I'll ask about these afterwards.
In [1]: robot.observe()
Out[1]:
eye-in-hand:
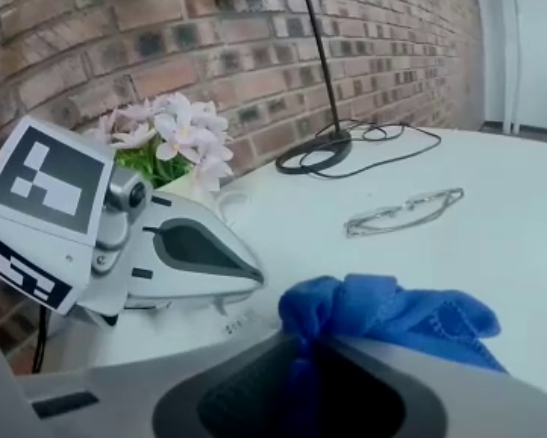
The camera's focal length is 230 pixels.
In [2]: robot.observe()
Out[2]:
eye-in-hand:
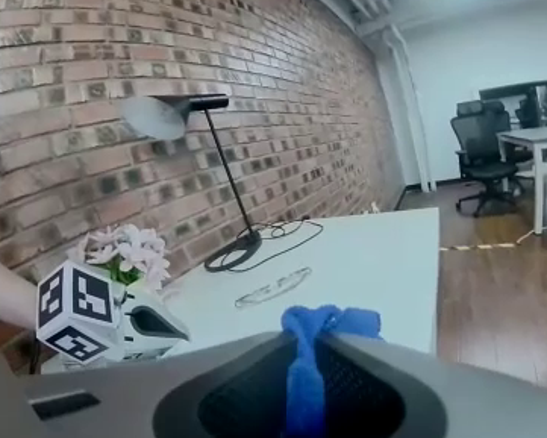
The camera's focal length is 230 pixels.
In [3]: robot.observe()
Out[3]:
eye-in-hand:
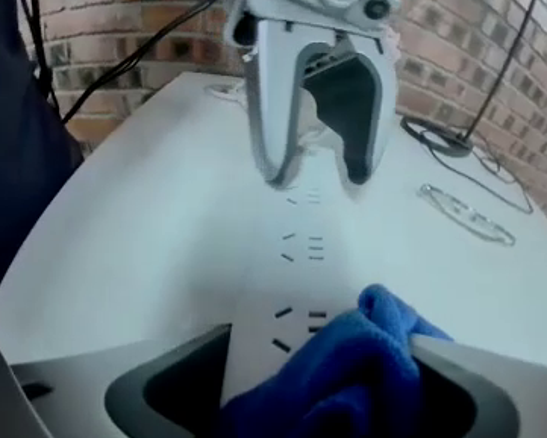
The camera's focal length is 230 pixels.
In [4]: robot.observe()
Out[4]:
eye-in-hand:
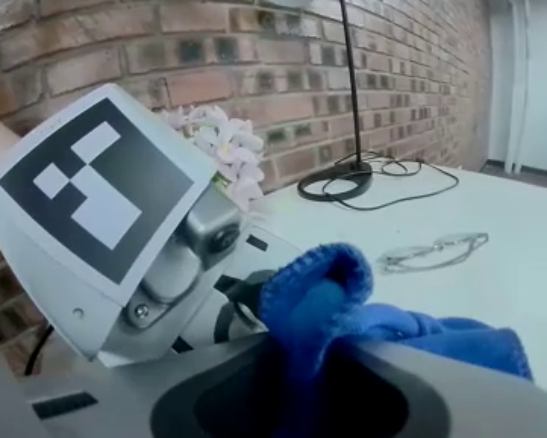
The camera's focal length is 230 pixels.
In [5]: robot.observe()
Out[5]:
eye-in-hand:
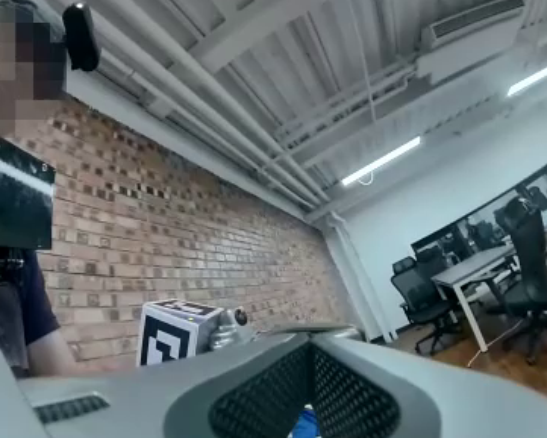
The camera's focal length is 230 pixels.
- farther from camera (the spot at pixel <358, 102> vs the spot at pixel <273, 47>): The spot at pixel <358, 102>
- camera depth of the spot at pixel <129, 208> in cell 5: 106 cm
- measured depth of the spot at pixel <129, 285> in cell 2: 43 cm
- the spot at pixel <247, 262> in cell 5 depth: 175 cm
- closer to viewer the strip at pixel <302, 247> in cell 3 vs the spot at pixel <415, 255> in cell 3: The strip at pixel <302, 247> in cell 3
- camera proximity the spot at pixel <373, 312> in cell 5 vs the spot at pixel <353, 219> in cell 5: The spot at pixel <373, 312> in cell 5
